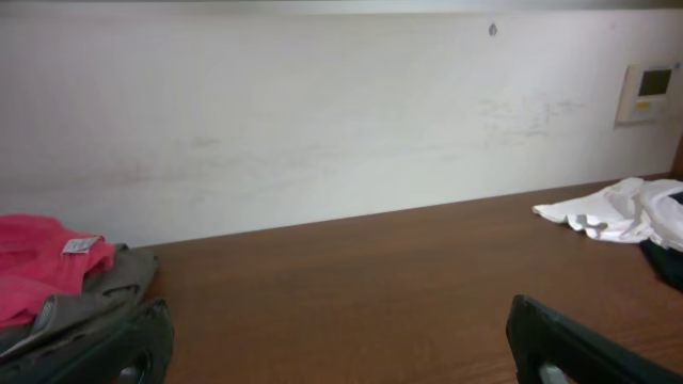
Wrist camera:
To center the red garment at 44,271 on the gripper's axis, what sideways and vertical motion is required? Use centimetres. 29.6 cm to the left; 14.8 cm down
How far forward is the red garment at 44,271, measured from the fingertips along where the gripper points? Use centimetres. 19.9 cm
